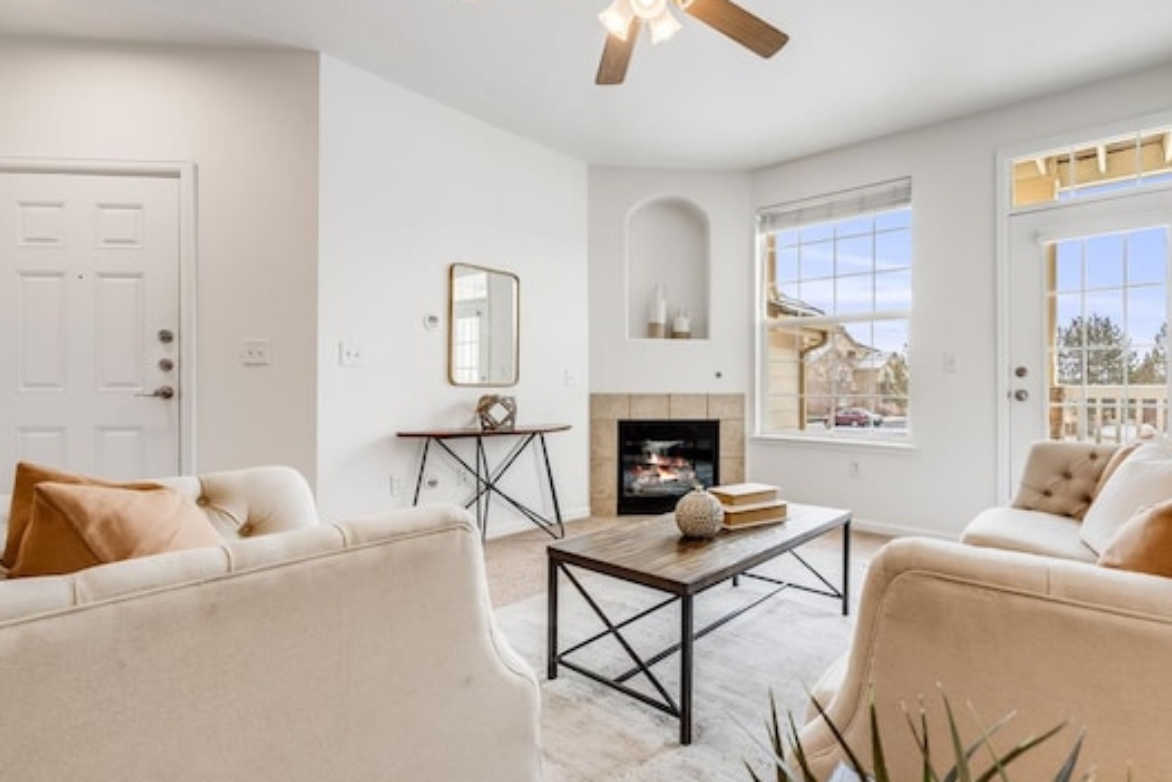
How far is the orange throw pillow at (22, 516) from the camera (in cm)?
99.1
